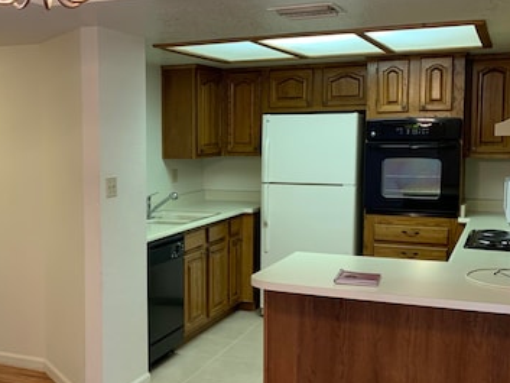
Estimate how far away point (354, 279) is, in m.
3.04
